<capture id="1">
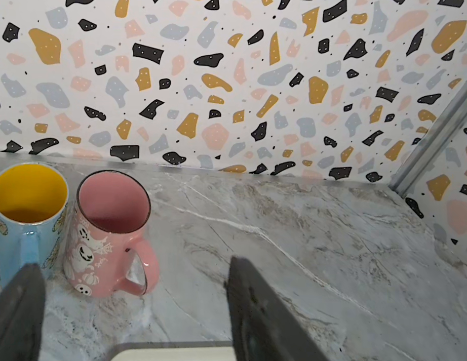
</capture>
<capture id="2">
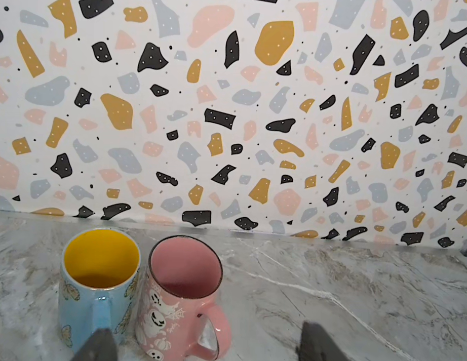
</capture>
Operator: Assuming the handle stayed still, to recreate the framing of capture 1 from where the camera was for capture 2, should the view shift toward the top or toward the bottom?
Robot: Toward the bottom.
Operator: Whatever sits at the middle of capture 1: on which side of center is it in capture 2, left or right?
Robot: Right.
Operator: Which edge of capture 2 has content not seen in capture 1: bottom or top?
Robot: Top.
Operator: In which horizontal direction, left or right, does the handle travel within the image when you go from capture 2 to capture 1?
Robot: Left.
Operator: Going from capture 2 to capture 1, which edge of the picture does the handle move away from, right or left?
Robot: Right.
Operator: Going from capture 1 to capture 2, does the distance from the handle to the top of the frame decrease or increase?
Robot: Increase.
